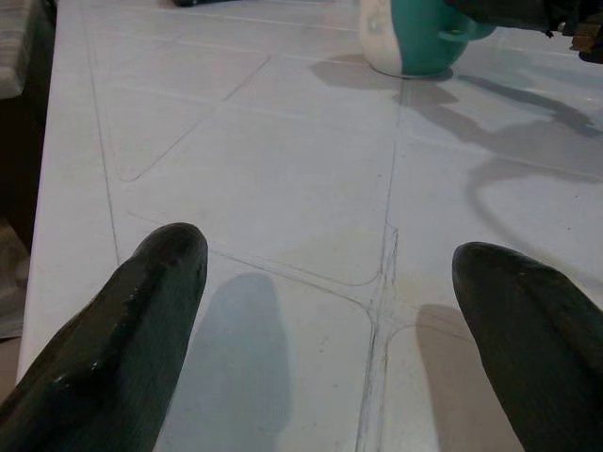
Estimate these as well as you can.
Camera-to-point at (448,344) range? Relative to the camera, the point at (448,344) sits at a depth of 11.0 cm.
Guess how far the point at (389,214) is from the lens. The camera is separated from the point at (389,214) by 15.5 cm.
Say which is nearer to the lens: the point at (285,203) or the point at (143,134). Of the point at (285,203) and the point at (143,134), the lower depth value goes to the point at (285,203).
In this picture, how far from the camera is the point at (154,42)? The z-distance from the camera to the point at (154,42) is 33.0 cm.
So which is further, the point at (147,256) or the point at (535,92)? Of the point at (147,256) and the point at (535,92), the more remote from the camera is the point at (535,92).
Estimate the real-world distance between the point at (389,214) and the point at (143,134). distance from the point at (389,214) to the point at (143,134) is roughly 14.1 cm
